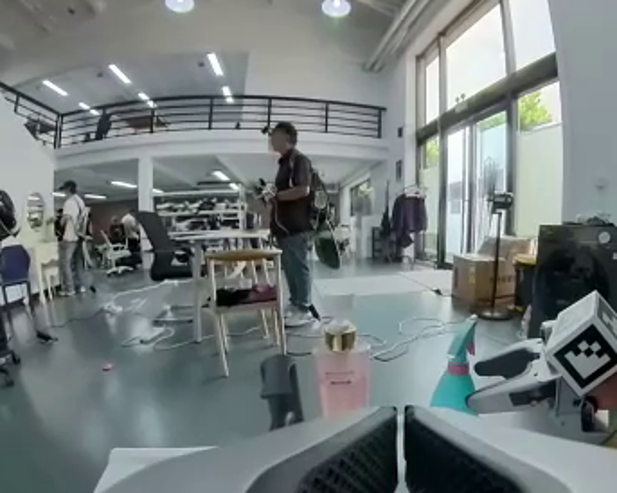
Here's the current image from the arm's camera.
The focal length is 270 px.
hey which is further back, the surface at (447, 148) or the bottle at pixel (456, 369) The surface at (447, 148)
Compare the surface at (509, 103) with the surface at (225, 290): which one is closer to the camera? The surface at (225, 290)
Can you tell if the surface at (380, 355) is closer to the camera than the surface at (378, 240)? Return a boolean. True
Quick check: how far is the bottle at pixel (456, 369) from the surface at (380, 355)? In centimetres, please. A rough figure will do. 149 cm
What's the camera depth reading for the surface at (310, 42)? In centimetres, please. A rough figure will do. 611 cm
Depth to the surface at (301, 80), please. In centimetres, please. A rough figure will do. 627 cm
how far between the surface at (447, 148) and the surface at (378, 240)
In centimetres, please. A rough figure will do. 269 cm
